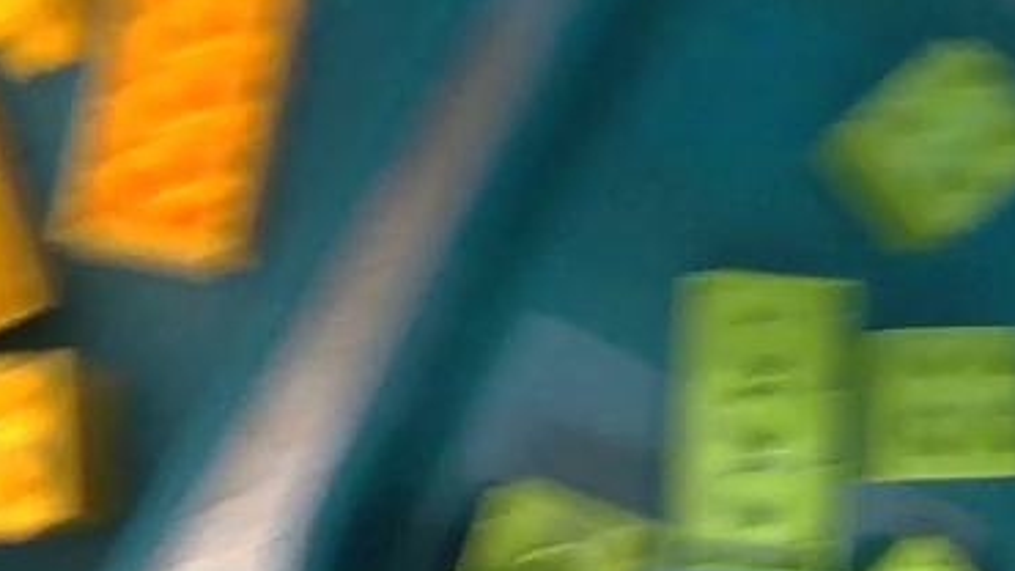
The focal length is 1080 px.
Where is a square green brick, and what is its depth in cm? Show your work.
Pixel: (950, 135)
Edges: (887, 81), (994, 209)
Span in the image = sqrt((994 - 887)**2 + (209 - 81)**2) = 167 px
Actual span ~ 3.6 cm
Distance = focal length * actual span / span in the image = 1080 * 3.6 / 167 = 23.3 cm
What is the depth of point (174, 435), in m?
0.24
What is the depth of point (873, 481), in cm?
23.8
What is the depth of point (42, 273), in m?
0.24
